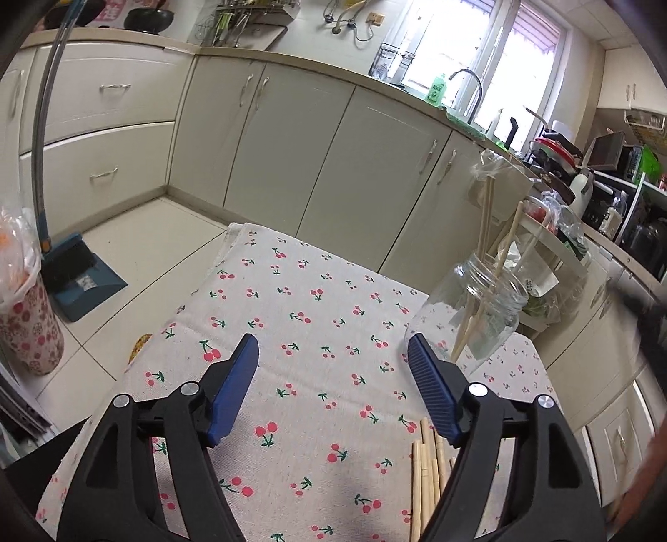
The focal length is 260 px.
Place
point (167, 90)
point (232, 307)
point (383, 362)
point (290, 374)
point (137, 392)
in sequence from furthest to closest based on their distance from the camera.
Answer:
point (167, 90) → point (383, 362) → point (232, 307) → point (290, 374) → point (137, 392)

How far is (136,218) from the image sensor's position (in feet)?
2.907

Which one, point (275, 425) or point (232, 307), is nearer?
point (275, 425)

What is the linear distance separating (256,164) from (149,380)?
3.266ft

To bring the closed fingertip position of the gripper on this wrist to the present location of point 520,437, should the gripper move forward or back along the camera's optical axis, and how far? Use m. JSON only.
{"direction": "back", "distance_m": 0.077}

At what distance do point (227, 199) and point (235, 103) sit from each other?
0.436 m

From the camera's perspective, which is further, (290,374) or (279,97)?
(279,97)

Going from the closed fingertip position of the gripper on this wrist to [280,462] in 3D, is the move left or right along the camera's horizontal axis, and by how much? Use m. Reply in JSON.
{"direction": "left", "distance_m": 0.030}

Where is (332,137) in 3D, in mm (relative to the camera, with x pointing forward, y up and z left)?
(851, 488, -3)

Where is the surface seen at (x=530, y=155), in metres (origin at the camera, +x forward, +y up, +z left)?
(1.043, 0.674, -1.150)

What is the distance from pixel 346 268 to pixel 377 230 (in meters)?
0.698

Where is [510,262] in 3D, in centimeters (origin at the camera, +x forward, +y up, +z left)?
(70.5, 3.0, -59.3)

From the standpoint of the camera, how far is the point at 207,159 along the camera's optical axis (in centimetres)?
98.0

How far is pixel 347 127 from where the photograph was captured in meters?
0.821

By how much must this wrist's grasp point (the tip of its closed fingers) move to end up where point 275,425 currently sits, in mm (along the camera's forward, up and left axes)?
(8, -63, 35)

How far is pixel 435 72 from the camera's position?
112.1cm

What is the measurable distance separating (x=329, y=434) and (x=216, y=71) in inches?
48.83

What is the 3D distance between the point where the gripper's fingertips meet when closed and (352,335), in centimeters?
11.1

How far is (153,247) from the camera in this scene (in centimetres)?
81.4

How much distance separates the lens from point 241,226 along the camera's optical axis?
0.326 m

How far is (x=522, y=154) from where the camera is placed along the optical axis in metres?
1.133

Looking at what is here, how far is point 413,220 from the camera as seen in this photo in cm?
93.2

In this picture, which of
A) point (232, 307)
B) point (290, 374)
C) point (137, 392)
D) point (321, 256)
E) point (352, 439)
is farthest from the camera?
point (321, 256)

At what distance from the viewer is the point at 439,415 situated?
7.3 centimetres

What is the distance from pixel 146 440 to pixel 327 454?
11.8 cm

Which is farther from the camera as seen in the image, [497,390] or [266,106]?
[266,106]

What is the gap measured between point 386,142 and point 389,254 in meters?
0.440
